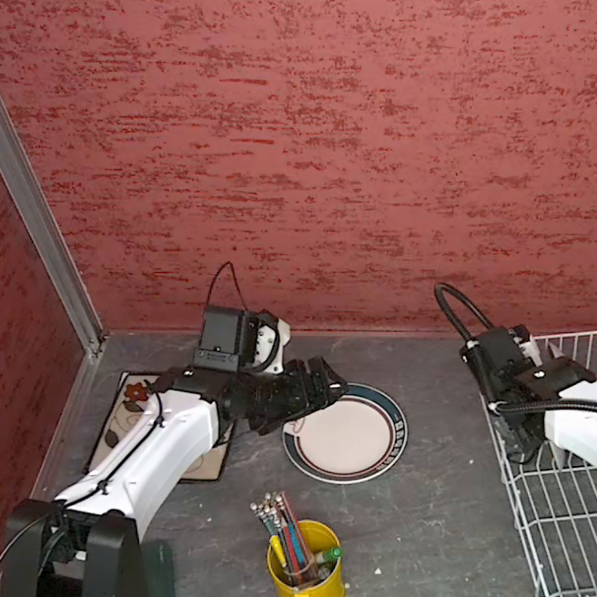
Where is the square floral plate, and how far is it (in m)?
(211, 464), 1.025 m
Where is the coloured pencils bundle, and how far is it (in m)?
(280, 521), 0.804 m
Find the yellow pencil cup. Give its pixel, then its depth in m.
(308, 588), 0.803 m
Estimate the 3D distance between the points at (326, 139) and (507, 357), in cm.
45.8
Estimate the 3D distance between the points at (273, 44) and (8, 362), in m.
0.611
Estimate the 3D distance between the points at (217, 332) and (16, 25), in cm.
52.8
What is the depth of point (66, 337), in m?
1.220
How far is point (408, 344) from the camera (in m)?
1.245
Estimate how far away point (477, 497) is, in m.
1.035
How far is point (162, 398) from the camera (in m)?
0.638
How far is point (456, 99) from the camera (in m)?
0.919
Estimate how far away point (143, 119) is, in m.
0.954
